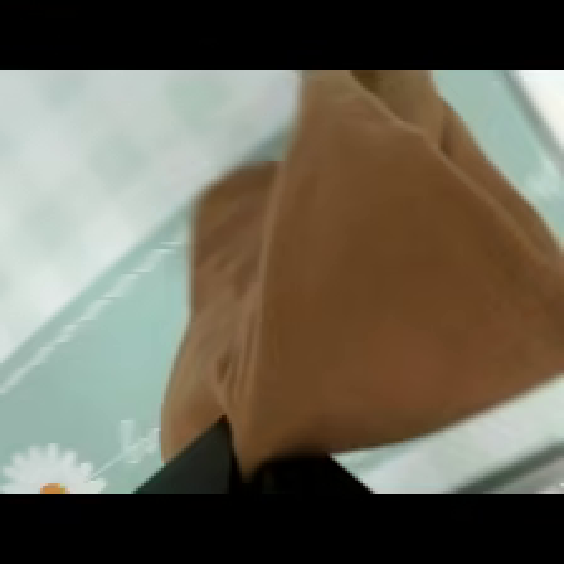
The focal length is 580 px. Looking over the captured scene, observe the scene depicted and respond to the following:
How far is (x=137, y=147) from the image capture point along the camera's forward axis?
1.474ft

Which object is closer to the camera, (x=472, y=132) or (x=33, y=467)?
(x=472, y=132)

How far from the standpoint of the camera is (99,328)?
50.0 centimetres

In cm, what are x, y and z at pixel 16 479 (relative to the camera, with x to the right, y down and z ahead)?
(-22.2, 16.2, 56.3)

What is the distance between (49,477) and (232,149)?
353 millimetres

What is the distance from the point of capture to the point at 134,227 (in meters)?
0.467

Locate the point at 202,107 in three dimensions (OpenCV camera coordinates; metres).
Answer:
(-0.031, -0.153, 0.428)

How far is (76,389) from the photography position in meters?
0.522

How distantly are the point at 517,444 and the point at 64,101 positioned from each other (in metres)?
0.437

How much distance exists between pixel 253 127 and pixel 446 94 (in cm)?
13.4

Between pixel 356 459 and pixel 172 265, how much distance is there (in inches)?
8.61

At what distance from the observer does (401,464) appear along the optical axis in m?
0.463

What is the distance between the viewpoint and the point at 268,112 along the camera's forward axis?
16.42 inches

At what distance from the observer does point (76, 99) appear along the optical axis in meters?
0.450

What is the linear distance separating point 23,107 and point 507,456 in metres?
0.465

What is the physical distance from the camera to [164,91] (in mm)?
431

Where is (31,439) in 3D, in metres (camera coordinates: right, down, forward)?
(-0.202, 0.120, 0.547)

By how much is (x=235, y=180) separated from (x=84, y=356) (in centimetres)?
20.8

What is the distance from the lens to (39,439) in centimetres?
54.5
